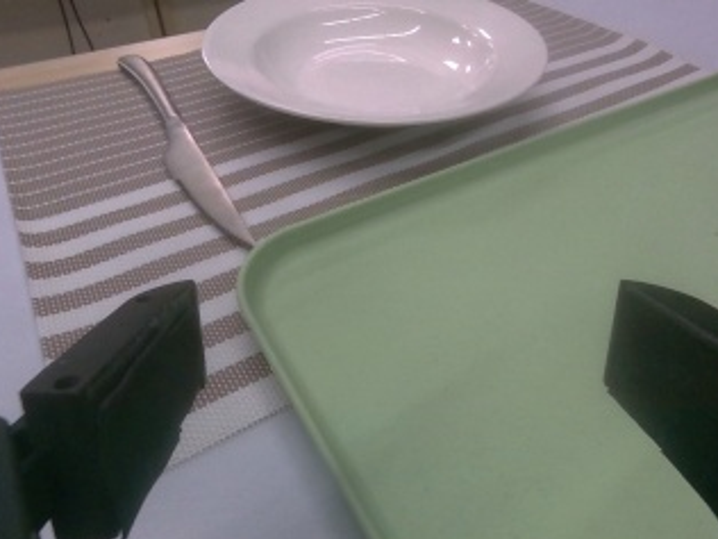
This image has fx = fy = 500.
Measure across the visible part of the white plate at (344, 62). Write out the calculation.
Actual size ≈ 19.4 cm
Opposite edges: (207, 62), (544, 62)
Size in the image = 544 − 207 = 337 px
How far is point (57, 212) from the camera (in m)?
0.24
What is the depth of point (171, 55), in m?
0.36
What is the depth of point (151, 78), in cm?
32.9
